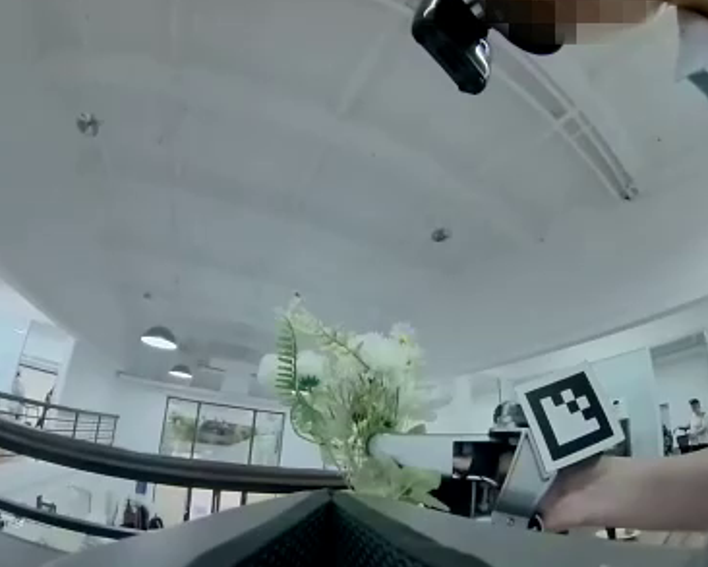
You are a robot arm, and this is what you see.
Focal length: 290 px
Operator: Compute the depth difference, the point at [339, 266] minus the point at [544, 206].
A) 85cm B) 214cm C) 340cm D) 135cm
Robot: D
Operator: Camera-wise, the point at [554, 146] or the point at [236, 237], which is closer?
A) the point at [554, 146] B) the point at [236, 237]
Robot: A
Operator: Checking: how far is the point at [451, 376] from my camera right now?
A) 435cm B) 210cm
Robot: A
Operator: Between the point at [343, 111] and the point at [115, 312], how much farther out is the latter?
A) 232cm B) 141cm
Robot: A
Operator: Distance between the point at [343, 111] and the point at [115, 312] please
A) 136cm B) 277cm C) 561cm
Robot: C
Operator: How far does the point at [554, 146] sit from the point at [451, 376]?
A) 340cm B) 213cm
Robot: A
